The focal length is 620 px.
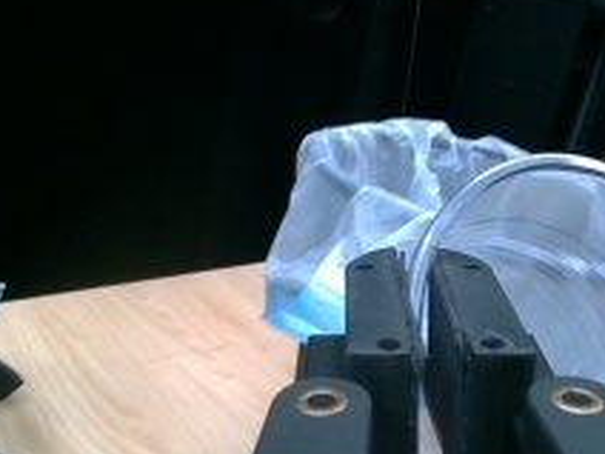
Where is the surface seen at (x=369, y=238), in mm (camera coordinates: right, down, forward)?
(26, 4, 238)

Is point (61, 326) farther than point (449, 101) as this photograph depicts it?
No

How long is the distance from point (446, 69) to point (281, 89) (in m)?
0.48

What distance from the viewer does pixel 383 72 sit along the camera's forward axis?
1.60 m

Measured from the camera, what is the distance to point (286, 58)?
1576 millimetres

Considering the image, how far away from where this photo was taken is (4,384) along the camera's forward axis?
492 mm

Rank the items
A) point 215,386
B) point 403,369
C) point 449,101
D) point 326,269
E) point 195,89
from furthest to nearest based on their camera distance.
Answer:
point 449,101 → point 195,89 → point 215,386 → point 326,269 → point 403,369

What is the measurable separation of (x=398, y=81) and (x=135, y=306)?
1.17 m

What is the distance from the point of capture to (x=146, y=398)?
20.70 inches

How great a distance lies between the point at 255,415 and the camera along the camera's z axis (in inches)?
20.64

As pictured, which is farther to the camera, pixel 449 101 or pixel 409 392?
pixel 449 101

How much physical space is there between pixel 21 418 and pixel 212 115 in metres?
1.12

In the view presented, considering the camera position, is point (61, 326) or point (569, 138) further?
point (569, 138)

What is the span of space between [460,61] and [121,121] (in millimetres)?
933

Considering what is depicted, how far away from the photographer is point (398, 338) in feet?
0.28

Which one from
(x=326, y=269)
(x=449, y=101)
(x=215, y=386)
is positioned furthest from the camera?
(x=449, y=101)

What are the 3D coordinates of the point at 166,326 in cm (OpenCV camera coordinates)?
(-13.4, 10.1, 63.5)

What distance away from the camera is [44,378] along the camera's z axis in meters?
0.53

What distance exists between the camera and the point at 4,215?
1.36m

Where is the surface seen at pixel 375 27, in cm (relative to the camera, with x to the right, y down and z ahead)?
(18.2, -49.0, 153.6)

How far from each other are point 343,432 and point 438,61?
1.73 meters

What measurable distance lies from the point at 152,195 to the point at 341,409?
150.2 centimetres

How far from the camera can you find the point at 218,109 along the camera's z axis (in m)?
1.53
